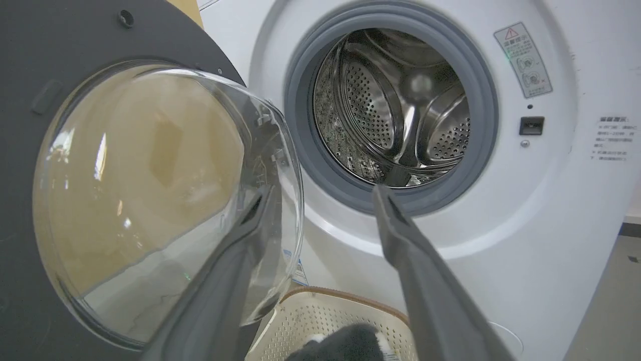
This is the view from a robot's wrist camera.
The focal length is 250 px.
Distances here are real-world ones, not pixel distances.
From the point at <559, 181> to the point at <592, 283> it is 6 in.
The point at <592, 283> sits 12 in from the camera.
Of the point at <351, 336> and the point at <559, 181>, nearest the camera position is the point at <559, 181>.
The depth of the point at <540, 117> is 11 in.
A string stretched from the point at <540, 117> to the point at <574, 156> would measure 2 in.
